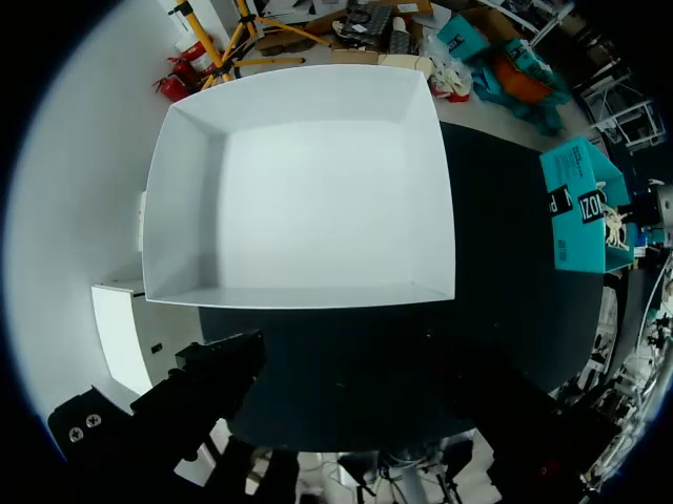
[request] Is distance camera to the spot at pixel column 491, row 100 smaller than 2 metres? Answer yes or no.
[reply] Yes.
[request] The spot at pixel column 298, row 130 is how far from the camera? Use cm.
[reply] 34.1 centimetres.
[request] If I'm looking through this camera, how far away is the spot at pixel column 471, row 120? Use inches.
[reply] 41.0 inches.
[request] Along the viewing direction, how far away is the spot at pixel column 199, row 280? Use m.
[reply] 0.341 metres.
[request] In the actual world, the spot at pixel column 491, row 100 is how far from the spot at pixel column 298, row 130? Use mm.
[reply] 1587 millimetres.
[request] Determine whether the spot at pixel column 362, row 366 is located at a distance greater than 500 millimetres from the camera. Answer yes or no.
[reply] No.
